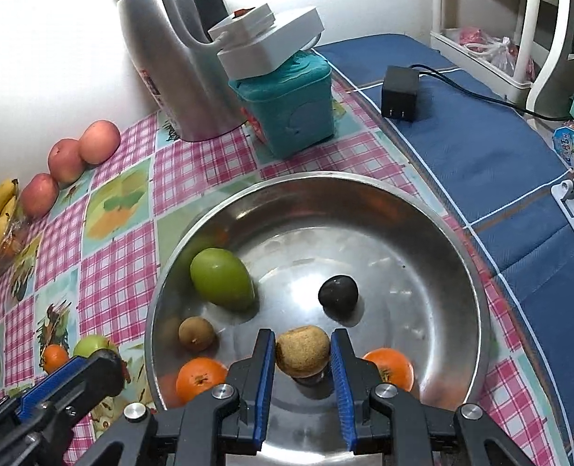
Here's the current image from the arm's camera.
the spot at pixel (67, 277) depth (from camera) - 28.6 centimetres.
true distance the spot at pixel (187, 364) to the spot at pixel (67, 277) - 24.6 centimetres.
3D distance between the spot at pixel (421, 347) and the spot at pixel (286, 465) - 12.2 centimetres.
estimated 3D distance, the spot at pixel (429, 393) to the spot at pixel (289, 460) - 10.3 centimetres.
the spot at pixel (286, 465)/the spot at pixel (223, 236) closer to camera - The spot at pixel (286, 465).
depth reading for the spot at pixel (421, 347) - 16.7 centimetres.
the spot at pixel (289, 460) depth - 14.4 centimetres.
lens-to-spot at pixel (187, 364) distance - 17.0 centimetres.
